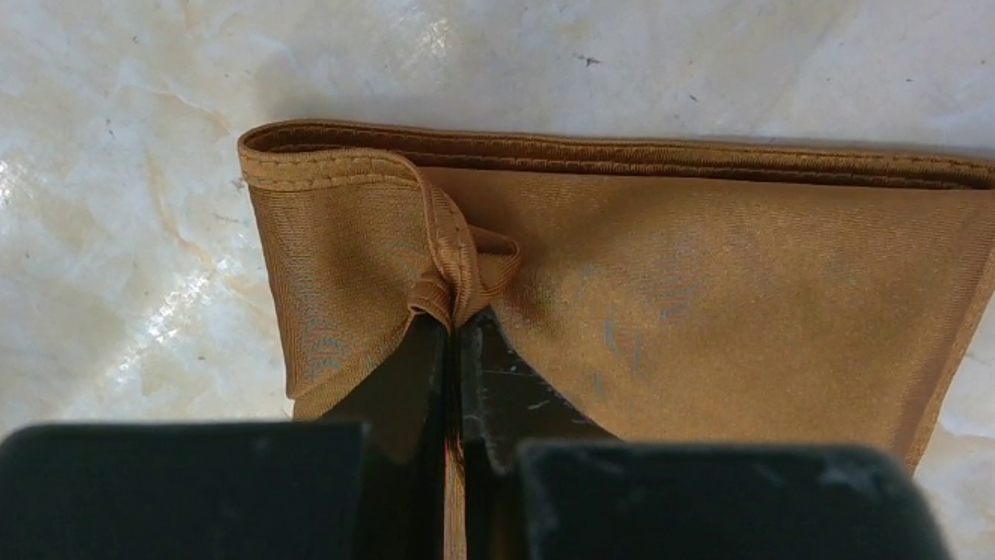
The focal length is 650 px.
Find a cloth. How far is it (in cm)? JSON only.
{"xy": [736, 289], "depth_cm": 15.6}
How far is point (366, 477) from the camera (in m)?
0.034
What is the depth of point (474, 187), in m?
0.152
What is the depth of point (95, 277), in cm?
18.3
